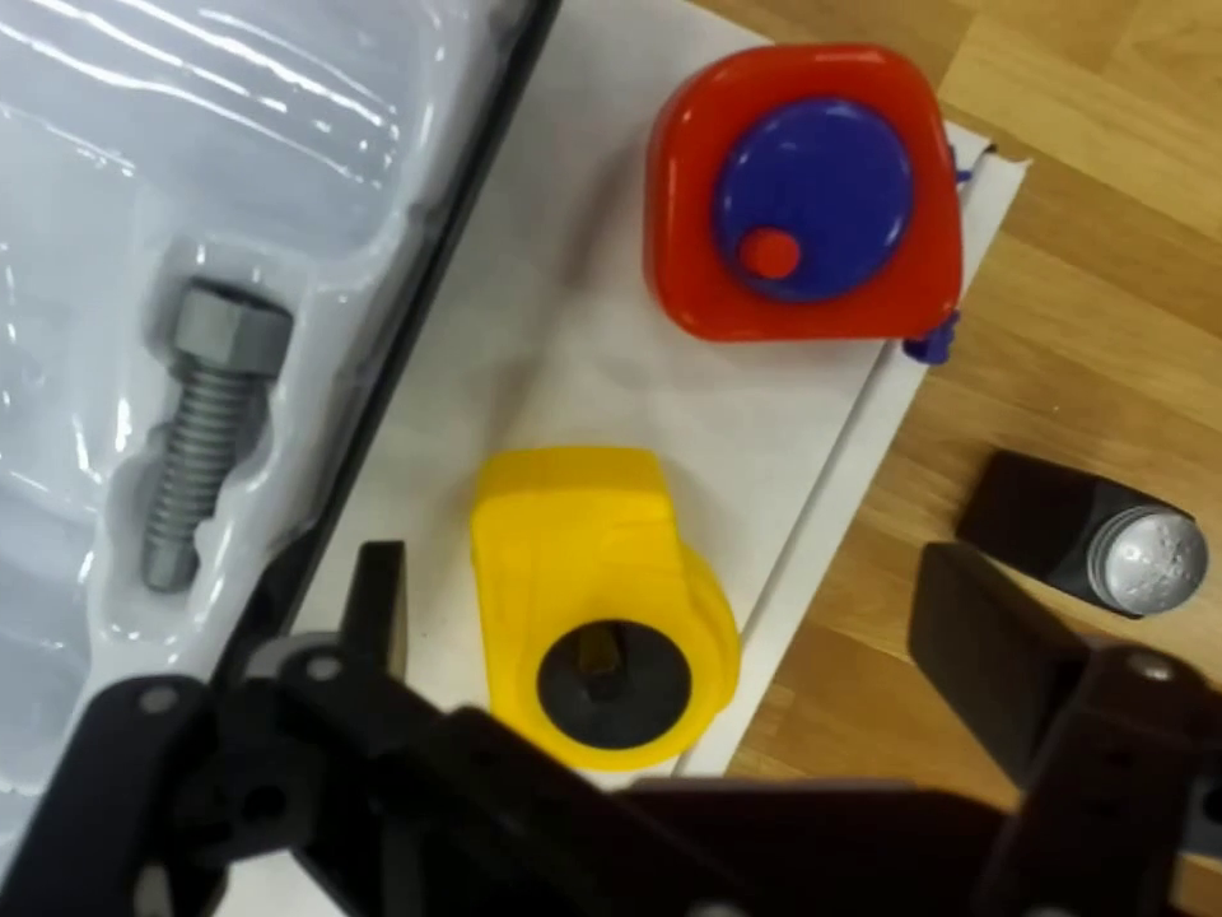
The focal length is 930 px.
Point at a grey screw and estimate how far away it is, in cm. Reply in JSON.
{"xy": [232, 335], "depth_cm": 14.6}
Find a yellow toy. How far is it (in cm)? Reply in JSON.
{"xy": [611, 638], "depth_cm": 17.7}
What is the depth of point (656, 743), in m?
0.19
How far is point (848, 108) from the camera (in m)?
0.16
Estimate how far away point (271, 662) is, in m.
0.12
